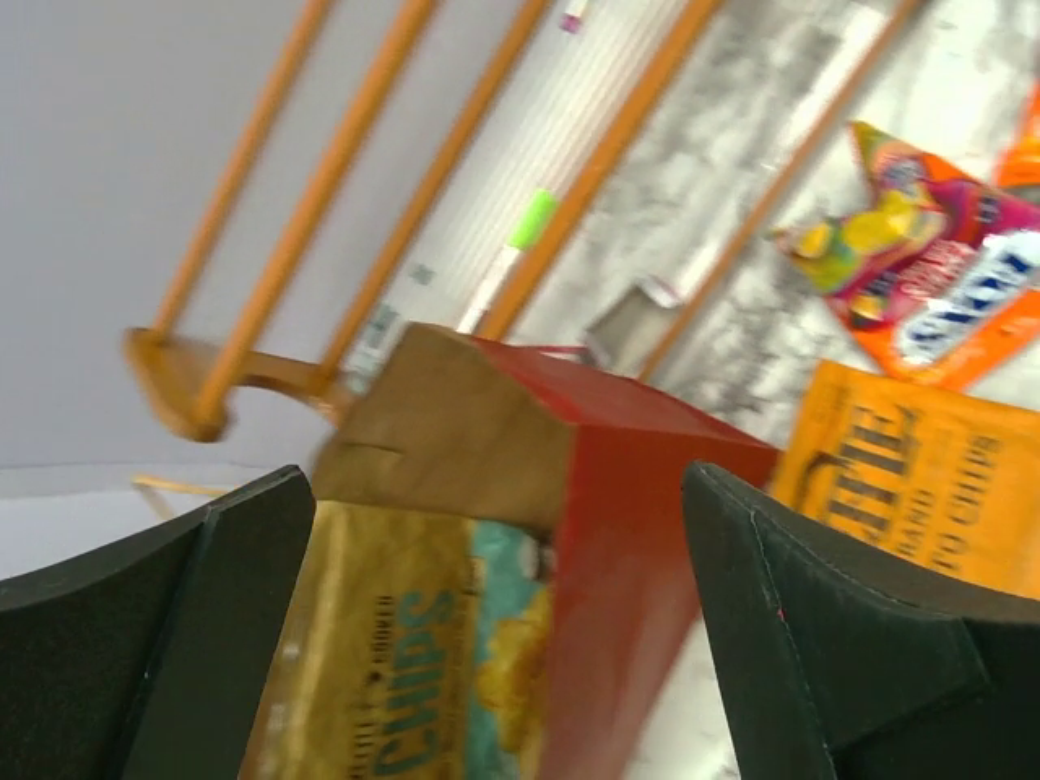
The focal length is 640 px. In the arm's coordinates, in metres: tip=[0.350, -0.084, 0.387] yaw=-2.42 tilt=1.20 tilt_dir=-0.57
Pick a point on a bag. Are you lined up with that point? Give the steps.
Bag: at (528, 439)
Spot straight below the gripper: (820, 523)
Gap right in the picture ~ -0.166 m
Gap up in the picture ~ 0.061 m
Picture right, in the arm's axes = (cos(yaw), sin(yaw)) = (cos(-2.42), sin(-2.42)) = (-0.751, -0.661)
Picture up, in the arm's axes = (-sin(yaw), cos(yaw)) = (0.661, -0.751)
Move = gap right * picture right + gap up * picture up = -0.166 * (-0.751, -0.661) + 0.061 * (0.661, -0.751) = (0.165, 0.064) m
New position = tip + move = (0.350, -0.084) + (0.165, 0.064) = (0.515, -0.020) m
Length of the move = sqrt(0.165**2 + 0.064**2) = 0.177 m
Lined up (within 0.02 m)? 0.177 >= 0.02, so no
